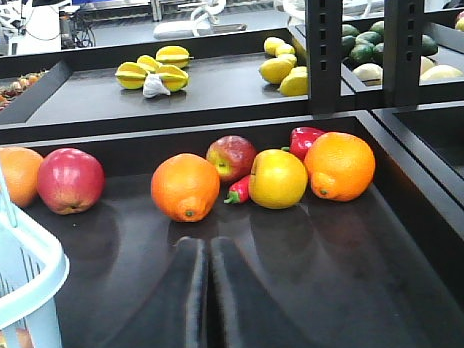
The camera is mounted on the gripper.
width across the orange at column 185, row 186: 91 millimeters.
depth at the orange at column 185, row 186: 643 millimeters.
